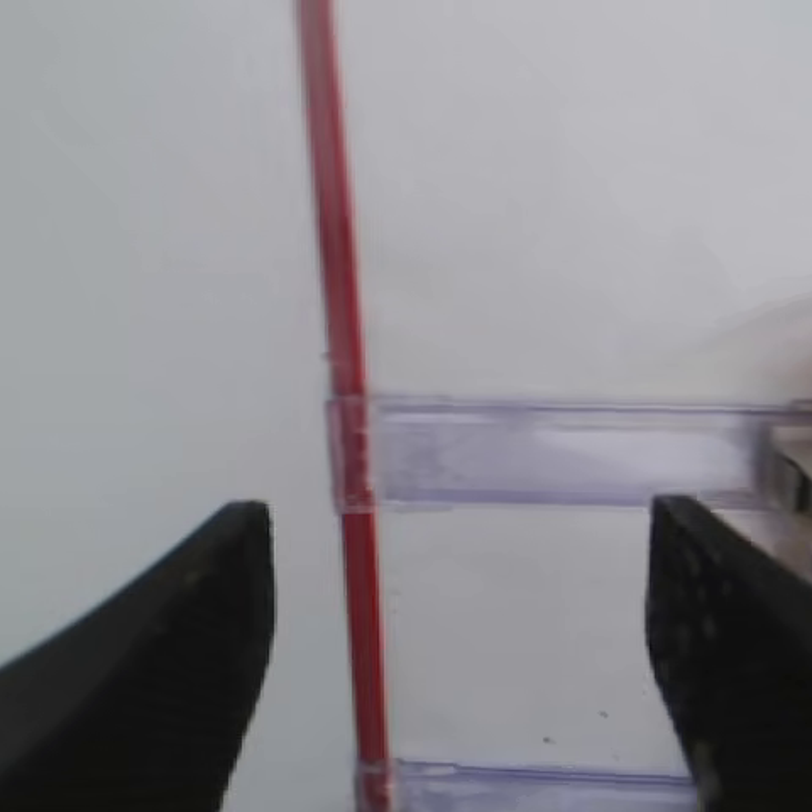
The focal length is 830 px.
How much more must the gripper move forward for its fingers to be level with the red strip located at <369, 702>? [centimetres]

12.8

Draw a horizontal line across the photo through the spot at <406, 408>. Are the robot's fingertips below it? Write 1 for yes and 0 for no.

1

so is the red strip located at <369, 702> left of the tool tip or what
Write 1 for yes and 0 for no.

1

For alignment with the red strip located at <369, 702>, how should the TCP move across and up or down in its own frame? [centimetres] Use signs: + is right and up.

(-3.0, -14.7)

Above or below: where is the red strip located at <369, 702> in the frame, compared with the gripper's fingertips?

below

